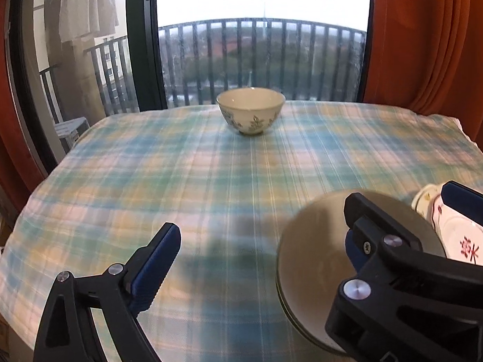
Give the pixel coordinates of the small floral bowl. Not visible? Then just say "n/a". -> (251, 111)
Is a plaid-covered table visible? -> yep
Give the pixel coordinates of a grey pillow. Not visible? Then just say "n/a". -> n/a
